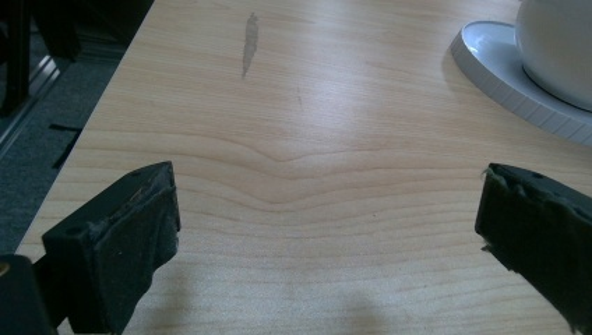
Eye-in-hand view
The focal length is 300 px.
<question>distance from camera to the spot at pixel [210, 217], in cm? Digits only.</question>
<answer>12.4</answer>
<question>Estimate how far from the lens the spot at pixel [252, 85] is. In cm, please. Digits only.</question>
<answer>18.6</answer>
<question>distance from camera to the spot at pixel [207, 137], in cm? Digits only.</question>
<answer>15.1</answer>
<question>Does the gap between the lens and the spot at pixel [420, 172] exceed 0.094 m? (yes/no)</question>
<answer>yes</answer>
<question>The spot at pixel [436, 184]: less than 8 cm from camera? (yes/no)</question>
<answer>no</answer>
